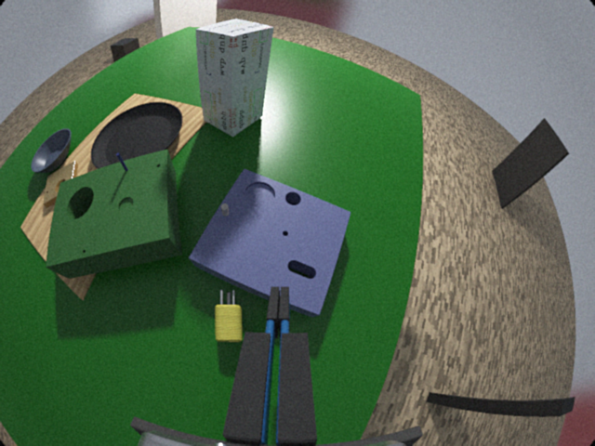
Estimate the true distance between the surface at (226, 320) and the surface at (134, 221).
14.1 centimeters
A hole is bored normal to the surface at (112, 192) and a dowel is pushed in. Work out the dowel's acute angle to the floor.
90°
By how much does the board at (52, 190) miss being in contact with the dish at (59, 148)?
1.3 centimeters
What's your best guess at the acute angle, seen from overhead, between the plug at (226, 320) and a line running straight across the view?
86°
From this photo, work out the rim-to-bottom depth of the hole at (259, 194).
0.4 centimeters
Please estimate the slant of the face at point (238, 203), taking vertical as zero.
90°
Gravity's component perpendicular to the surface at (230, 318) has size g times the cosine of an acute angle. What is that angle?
3°
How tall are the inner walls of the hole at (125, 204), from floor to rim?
0.3 centimeters
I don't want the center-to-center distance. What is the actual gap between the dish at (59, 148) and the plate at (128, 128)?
6.8 centimeters
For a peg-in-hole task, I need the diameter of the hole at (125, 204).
2.1 centimeters
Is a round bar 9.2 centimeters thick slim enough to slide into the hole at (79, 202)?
no
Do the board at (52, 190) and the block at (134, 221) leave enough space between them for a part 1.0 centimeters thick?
yes
